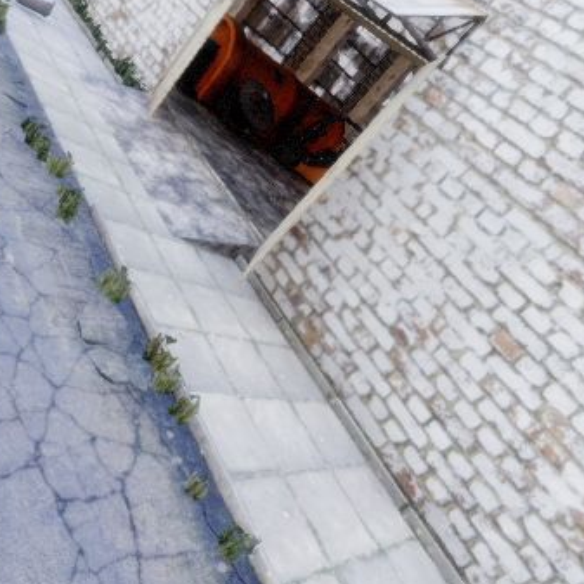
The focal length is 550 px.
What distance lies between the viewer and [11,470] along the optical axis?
372cm

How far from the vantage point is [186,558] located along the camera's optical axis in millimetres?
4327

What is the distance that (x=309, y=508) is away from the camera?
5988mm

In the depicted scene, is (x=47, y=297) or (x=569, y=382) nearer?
(x=47, y=297)

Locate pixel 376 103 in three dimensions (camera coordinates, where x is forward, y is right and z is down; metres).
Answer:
(25.48, 3.70, -8.65)

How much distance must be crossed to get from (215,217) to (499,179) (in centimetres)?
461

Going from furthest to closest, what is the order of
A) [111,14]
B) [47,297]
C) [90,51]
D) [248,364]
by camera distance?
[111,14] → [90,51] → [248,364] → [47,297]

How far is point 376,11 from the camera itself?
947 centimetres

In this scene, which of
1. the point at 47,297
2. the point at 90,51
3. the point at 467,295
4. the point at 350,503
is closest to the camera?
the point at 47,297

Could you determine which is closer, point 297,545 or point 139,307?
point 297,545

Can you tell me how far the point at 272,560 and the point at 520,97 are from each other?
6.64 metres

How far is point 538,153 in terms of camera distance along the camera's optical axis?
7.66 m

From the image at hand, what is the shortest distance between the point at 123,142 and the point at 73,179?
2.73m

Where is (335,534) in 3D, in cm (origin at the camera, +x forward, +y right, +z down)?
(599, 40, 249)

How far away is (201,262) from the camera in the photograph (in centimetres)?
861

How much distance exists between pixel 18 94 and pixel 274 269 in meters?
5.10

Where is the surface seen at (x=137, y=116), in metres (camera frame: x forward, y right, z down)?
(11.24, -3.31, -3.72)

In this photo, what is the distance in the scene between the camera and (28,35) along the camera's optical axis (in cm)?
1080

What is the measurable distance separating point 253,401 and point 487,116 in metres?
5.14

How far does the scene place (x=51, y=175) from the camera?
714 cm

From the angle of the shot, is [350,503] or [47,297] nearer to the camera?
[47,297]

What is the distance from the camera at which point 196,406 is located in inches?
214

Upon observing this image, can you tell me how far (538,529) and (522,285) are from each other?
2.88m
